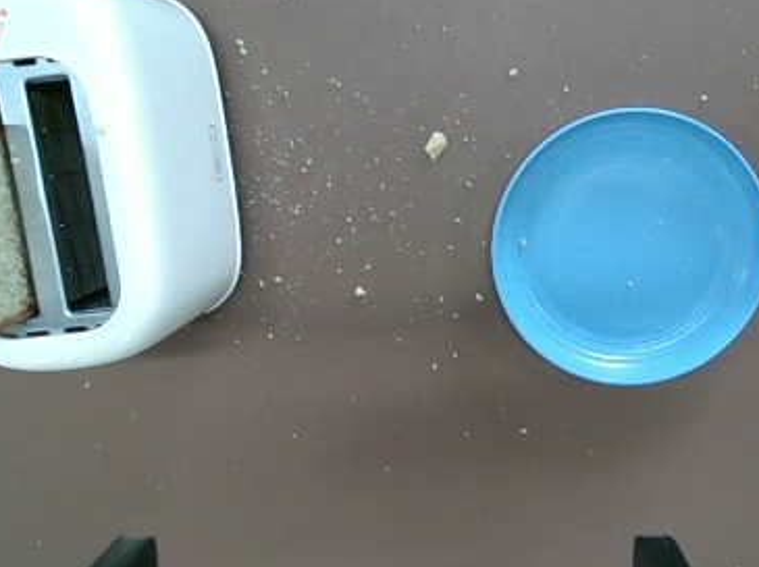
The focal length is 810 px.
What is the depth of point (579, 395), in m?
0.61
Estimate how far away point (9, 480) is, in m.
0.63
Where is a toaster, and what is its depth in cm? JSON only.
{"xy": [94, 69], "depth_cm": 41.9}
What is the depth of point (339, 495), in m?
0.62
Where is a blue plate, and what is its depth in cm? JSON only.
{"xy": [635, 241], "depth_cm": 58.0}
